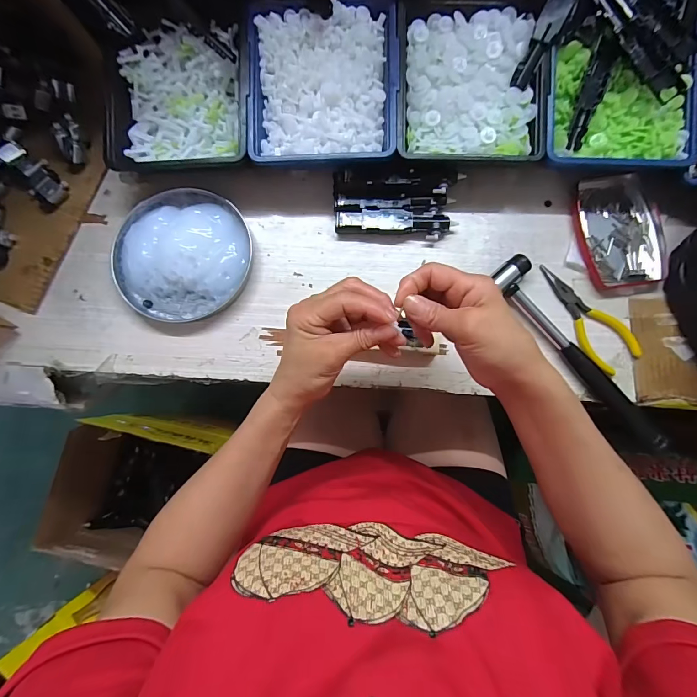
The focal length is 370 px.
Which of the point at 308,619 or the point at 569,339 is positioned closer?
the point at 308,619

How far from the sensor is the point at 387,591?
0.776 ft

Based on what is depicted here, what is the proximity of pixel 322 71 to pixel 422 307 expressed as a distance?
27.1 centimetres

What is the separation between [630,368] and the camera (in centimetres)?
37.5

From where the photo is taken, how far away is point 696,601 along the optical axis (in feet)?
0.834

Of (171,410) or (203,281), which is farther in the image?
(171,410)

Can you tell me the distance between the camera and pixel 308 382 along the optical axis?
27.5 cm

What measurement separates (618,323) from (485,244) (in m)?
0.156

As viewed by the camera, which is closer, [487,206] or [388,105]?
[388,105]

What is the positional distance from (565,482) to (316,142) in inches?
14.70

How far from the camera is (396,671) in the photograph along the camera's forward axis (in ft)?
0.628

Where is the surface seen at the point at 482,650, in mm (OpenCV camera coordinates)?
(70, 156, 197)

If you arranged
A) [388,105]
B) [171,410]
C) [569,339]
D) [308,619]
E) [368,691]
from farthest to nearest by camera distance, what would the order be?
[171,410] > [569,339] > [388,105] > [308,619] > [368,691]

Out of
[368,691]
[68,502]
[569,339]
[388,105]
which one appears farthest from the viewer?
[68,502]

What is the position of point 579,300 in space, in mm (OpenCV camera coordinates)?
(242, -51, 380)

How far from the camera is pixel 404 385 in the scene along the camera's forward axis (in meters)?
0.382

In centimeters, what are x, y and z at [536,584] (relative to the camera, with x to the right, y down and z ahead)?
(12.2, 15.2, 24.4)

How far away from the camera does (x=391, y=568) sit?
9.86 inches

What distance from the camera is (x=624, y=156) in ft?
1.165

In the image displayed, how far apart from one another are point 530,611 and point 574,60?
1.550ft

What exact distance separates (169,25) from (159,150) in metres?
0.122

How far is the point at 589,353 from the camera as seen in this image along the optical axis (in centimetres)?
37.9

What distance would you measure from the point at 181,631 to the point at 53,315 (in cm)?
35.5
